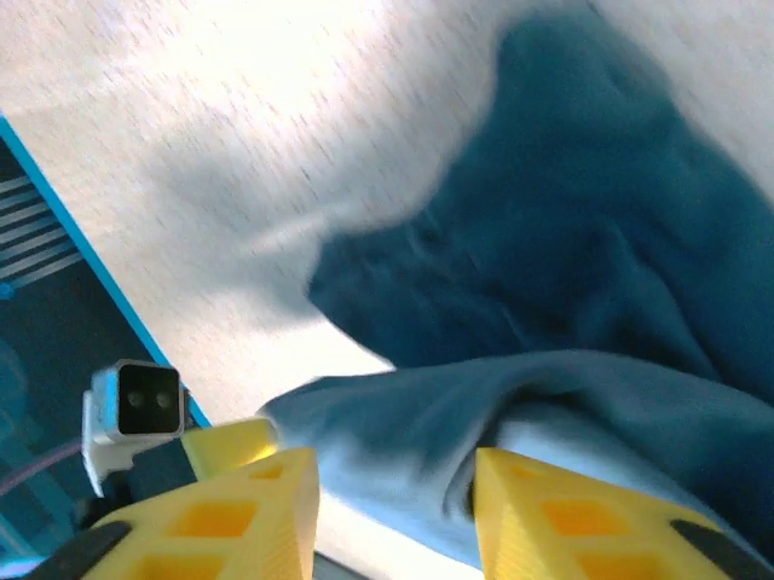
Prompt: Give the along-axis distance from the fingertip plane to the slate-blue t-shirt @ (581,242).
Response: 9.9 centimeters.

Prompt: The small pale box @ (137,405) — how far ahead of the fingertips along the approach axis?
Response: 14.0 centimeters.

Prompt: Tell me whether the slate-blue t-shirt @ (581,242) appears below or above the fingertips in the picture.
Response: Above.

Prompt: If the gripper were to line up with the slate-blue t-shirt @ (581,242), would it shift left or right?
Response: Right.

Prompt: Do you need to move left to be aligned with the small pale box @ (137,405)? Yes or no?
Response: Yes.

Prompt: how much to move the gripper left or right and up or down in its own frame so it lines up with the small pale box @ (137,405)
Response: 14.3 centimeters left; 10.0 centimeters down.

